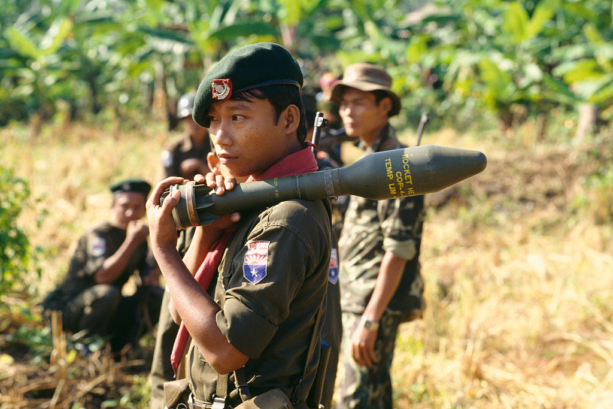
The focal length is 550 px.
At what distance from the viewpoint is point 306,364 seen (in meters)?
1.66

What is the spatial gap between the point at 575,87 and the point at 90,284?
9.64 metres

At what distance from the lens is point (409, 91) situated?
15852 mm

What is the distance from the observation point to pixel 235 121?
165 cm

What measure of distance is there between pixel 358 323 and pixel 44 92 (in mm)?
14118

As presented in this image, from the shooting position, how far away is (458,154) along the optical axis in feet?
5.11

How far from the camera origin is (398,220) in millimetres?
2877

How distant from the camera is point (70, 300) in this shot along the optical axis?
4.40 metres

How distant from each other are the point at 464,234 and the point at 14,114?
13.2 meters

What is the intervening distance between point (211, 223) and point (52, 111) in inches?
603

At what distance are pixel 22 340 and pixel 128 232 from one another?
113 cm

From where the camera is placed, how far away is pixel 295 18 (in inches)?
426

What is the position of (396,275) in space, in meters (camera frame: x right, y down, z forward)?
(0.47, 0.38, 2.89)

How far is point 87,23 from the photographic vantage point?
13.9m

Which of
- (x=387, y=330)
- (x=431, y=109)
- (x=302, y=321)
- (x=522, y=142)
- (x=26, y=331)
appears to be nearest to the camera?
(x=302, y=321)

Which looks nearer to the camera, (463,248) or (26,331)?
(26,331)

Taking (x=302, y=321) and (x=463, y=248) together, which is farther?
(x=463, y=248)

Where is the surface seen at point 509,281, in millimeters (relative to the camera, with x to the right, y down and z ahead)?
(2263, 856, 6121)

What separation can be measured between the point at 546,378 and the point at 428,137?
26.7 feet

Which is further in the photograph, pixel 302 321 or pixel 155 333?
pixel 155 333

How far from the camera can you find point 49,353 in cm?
407

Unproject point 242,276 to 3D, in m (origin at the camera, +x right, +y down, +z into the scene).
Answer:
(-0.18, 0.20, 1.54)

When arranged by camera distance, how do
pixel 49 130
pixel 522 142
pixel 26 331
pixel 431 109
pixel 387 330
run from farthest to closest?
pixel 431 109 → pixel 49 130 → pixel 522 142 → pixel 26 331 → pixel 387 330
